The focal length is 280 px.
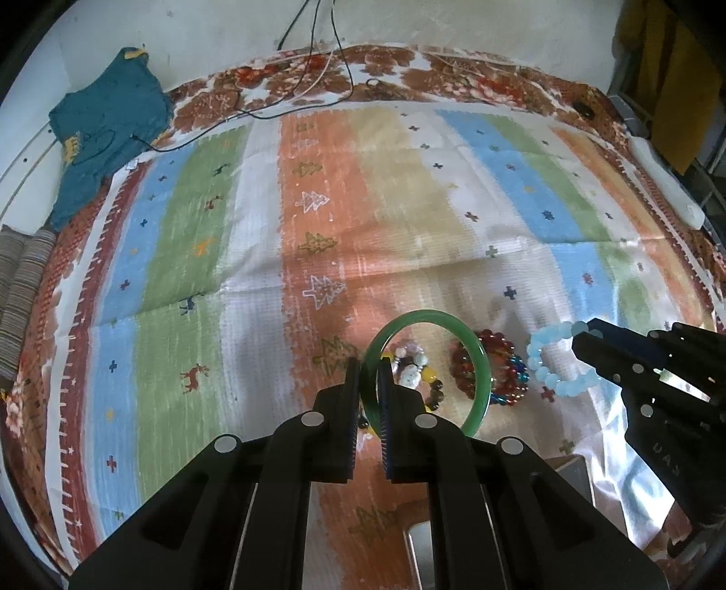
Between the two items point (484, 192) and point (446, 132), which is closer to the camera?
point (484, 192)

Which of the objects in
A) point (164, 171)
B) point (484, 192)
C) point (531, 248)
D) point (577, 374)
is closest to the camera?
point (577, 374)

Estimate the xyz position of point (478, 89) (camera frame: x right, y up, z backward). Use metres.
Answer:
(0.300, 0.572, -0.558)

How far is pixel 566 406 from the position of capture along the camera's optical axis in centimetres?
20.9

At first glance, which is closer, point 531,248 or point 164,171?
point 531,248

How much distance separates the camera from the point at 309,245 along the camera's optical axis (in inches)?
11.63

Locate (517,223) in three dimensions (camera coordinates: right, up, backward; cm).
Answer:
(19.9, 10.1, -32.3)

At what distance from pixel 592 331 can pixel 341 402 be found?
0.15 metres

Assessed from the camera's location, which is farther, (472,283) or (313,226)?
(313,226)

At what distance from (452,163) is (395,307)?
0.27 metres

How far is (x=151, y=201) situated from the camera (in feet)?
1.11

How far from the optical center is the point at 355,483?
0.604ft

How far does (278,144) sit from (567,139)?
70.1 centimetres

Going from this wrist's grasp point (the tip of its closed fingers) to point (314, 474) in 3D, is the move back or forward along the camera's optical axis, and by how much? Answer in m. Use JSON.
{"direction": "back", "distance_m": 0.065}

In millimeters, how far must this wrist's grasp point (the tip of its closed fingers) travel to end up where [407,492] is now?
137

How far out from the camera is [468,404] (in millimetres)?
221

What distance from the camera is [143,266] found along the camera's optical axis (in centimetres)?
27.8

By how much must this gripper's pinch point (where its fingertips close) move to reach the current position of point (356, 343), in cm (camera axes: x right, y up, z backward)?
(-1.0, -0.4, -11.4)

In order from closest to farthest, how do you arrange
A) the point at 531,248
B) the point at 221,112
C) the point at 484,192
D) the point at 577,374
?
the point at 577,374 < the point at 531,248 < the point at 484,192 < the point at 221,112

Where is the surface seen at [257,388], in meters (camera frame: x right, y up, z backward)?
(-0.095, -0.076, -0.218)

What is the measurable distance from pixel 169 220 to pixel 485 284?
1.383ft

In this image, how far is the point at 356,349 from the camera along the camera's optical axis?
0.24m

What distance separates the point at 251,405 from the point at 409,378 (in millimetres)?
137

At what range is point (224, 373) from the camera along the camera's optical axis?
222 millimetres

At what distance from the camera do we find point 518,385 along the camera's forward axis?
0.22 meters

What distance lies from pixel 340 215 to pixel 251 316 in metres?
0.16

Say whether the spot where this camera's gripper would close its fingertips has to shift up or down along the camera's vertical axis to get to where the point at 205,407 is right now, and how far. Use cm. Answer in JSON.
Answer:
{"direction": "down", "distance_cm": 6.2}
